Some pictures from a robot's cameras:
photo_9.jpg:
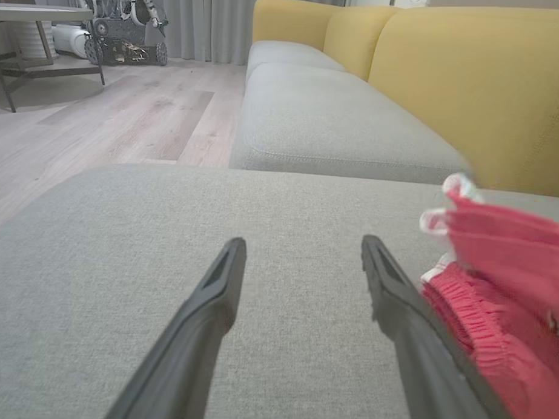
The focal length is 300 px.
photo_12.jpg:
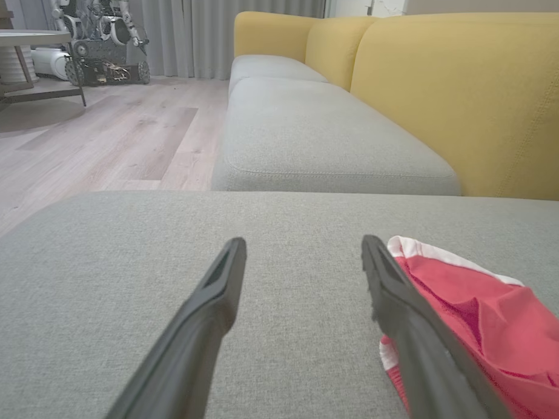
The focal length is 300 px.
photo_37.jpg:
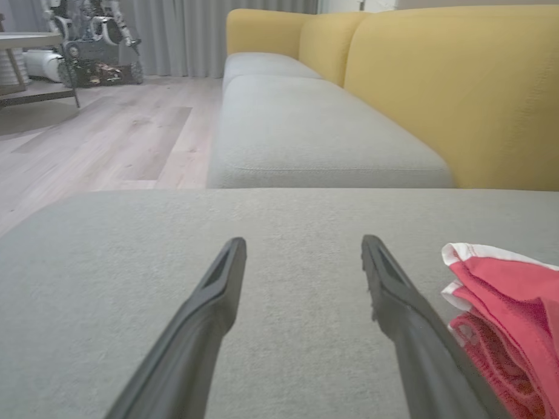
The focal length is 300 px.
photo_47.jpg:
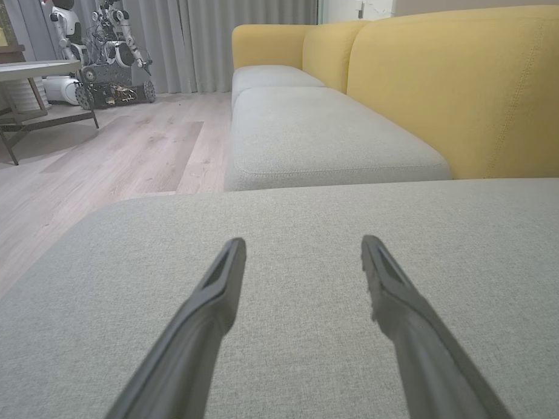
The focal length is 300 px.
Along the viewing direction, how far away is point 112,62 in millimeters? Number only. 2941
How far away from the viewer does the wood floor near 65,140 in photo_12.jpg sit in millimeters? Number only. 1564
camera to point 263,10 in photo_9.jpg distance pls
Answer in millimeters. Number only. 2548
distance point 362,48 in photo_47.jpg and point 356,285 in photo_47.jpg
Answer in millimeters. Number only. 1383
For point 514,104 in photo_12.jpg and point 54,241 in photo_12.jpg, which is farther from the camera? point 514,104 in photo_12.jpg
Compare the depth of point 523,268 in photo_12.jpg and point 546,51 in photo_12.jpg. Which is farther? point 546,51 in photo_12.jpg
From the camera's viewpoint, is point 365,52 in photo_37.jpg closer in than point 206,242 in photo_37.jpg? no
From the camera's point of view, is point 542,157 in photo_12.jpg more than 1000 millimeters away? no
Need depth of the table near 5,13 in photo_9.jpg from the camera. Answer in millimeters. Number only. 1430
